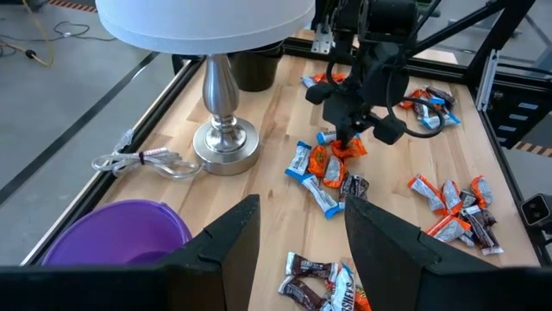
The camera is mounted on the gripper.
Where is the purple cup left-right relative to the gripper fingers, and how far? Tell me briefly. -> From here, 8.3 inches to the left.
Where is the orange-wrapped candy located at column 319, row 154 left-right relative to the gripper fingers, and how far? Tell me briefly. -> From here, 2.7 inches to the right.
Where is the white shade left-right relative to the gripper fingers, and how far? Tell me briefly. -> From here, 3.5 inches to the left.
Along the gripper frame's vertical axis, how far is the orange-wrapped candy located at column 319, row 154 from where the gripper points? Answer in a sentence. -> It's 4.9 inches down in the gripper's frame.
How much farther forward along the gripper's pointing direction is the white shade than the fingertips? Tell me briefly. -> Approx. 7.1 inches.
